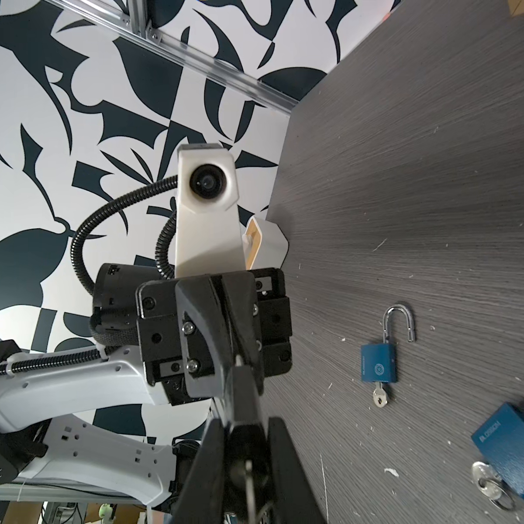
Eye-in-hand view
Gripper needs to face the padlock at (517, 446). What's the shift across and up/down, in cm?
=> Adjust 16.5 cm right and 8.3 cm down.
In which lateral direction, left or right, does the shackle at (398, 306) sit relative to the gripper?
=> I'd say right.
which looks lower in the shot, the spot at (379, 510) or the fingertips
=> In the shot, the spot at (379, 510) appears lower than the fingertips.
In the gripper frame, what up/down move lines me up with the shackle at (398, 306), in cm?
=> Move 7.9 cm down.
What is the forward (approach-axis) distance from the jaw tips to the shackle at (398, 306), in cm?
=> Roughly 18.2 cm.
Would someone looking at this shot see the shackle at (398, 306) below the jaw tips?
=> No.
